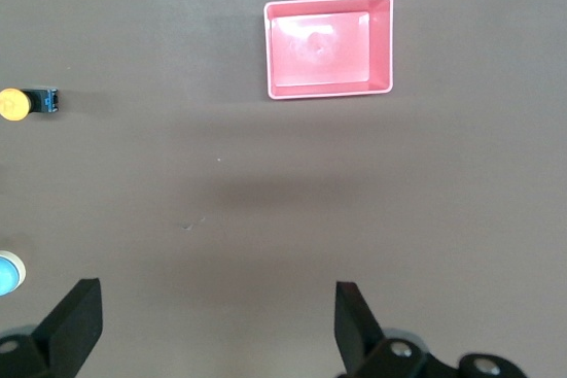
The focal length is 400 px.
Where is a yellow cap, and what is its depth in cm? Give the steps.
Location: (13, 104)
Edge pixels: (13, 89), (13, 121)
Span in pixels = 121 - 89 = 32 px
Real span ≈ 3.8 cm
Distance from the camera = focal length * real span / span in pixels = 400 * 3.8 / 32 = 47.5 cm
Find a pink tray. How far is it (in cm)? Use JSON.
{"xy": [329, 46], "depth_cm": 51.5}
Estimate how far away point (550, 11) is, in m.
0.50
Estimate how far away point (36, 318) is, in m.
0.61
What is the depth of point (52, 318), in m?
0.12
